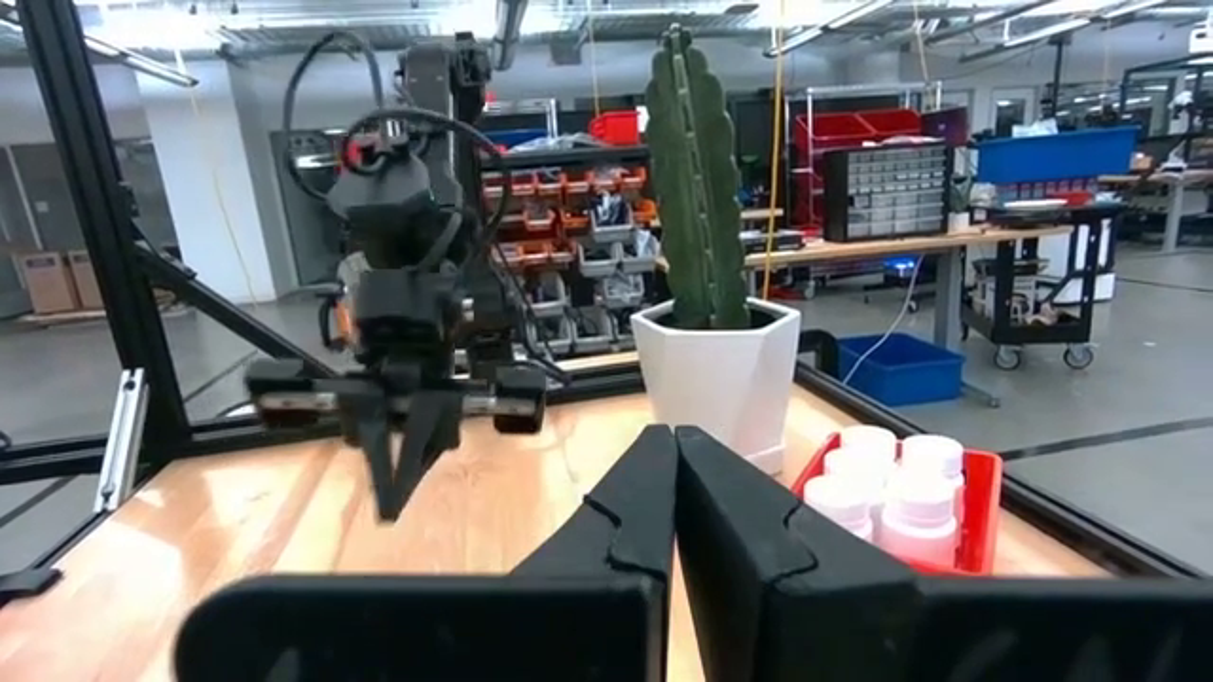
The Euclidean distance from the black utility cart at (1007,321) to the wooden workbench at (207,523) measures 339.8 centimetres.
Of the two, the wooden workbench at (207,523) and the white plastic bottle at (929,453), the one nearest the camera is the white plastic bottle.
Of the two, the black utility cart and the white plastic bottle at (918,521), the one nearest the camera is the white plastic bottle.
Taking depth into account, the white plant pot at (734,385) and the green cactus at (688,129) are 20.1 centimetres apart.
